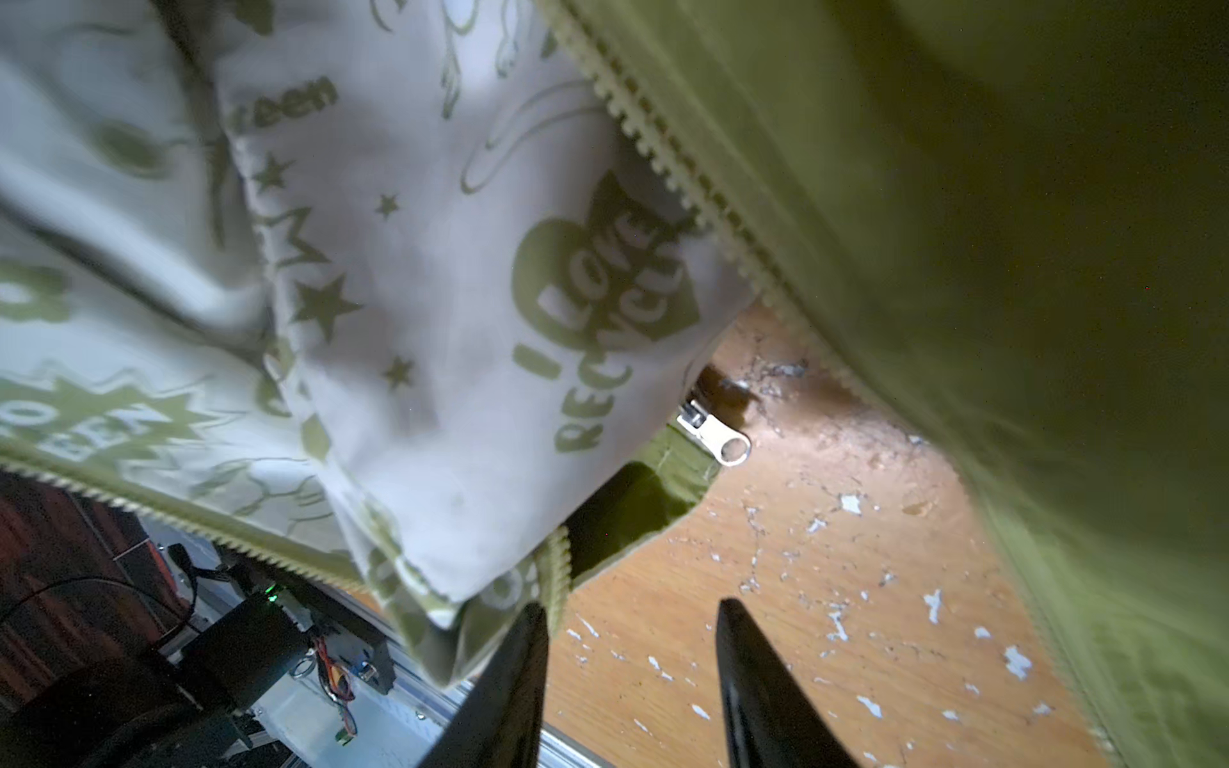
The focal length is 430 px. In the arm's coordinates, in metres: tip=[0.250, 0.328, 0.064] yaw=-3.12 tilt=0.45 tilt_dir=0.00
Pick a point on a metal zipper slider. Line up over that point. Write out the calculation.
Metal zipper slider: at (727, 443)
Going straight down, the gripper lands at: (684, 498)
Error right in the picture ≈ 0.009 m
Error up in the picture ≈ 0.015 m
Picture right, in the arm's axes = (cos(yaw), sin(yaw)) = (cos(-3.12), sin(-3.12)) = (-1.000, -0.022)
Picture up, in the arm's axes = (-sin(yaw), cos(yaw)) = (0.022, -1.000)
Move = error right * picture right + error up * picture up = 0.009 * (-1.000, -0.022) + 0.015 * (0.022, -1.000) = (-0.009, -0.015) m
Target = tip + move = (0.250, 0.328) + (-0.009, -0.015) = (0.241, 0.313) m
Distance to move = sqrt((-0.009)^2 + (-0.015)^2) = 0.017 m
Already lined up (within 0.02 m)? 0.017 < 0.02, so yes
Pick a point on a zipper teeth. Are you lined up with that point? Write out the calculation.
Zipper teeth: at (134, 507)
Going straight down, the gripper lands at: (684, 498)
Error right in the picture ≈ -0.122 m
Error up in the picture ≈ 0.012 m (as if seen from straight overhead; perspective puts the point's pixel below the landing spot)
Picture right, in the arm's axes = (cos(yaw), sin(yaw)) = (cos(-3.12), sin(-3.12)) = (-1.000, -0.022)
Picture up, in the arm's axes = (-sin(yaw), cos(yaw)) = (0.022, -1.000)
Move = error right * picture right + error up * picture up = -0.122 * (-1.000, -0.022) + 0.012 * (0.022, -1.000) = (0.122, -0.009) m
Target = tip + move = (0.250, 0.328) + (0.122, -0.009) = (0.372, 0.319) m
Distance to move = sqrt(0.122^2 + (-0.009)^2) = 0.122 m
Lined up (within 0.02 m)? 0.122 >= 0.02, so no
